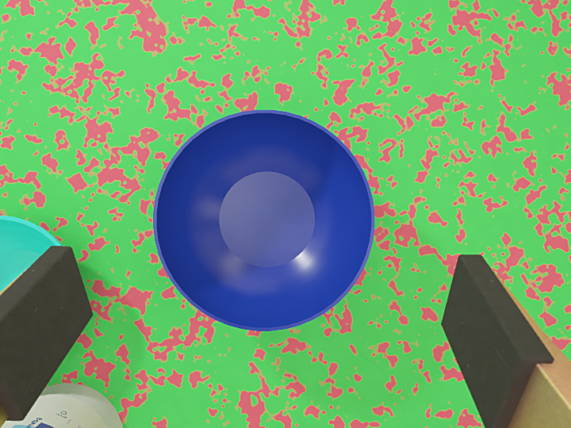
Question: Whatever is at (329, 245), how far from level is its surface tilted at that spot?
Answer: 41°

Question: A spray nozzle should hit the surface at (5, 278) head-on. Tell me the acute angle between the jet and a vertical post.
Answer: 0°

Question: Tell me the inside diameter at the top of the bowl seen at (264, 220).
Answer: 4.3 inches

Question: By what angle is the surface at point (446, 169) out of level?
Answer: 0°

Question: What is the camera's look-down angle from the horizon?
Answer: 90°

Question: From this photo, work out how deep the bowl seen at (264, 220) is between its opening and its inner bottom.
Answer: 1.4 inches

